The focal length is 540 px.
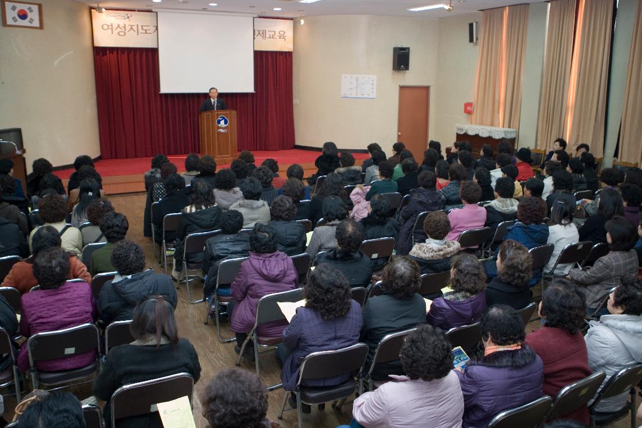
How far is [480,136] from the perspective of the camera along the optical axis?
485 inches

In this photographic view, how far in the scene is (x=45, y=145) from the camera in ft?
35.1

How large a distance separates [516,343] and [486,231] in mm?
2922

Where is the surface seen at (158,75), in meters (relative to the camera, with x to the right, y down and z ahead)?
(-3.87, -3.30, 12.88)

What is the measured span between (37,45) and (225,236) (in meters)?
7.85

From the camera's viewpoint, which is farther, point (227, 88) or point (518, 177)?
point (227, 88)

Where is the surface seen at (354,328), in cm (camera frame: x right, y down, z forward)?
(20, 68, 322)

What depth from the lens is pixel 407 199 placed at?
678 centimetres

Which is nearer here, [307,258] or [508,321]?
[508,321]

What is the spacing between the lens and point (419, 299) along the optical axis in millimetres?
3380

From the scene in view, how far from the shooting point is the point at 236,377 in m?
1.92

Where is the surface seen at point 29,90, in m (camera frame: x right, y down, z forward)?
(-5.51, -2.34, 10.24)

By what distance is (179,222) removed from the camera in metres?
5.52

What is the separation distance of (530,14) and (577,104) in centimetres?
232

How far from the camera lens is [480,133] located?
484 inches

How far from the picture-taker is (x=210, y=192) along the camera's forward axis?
5492mm

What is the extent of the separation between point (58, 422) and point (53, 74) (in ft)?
34.2

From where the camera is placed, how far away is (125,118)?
500 inches

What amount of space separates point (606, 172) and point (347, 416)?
4688 mm

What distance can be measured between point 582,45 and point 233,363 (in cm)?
923

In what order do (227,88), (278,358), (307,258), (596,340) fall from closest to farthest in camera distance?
(596,340) < (278,358) < (307,258) < (227,88)

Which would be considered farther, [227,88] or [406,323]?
[227,88]

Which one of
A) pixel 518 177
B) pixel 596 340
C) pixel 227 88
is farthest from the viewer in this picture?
pixel 227 88
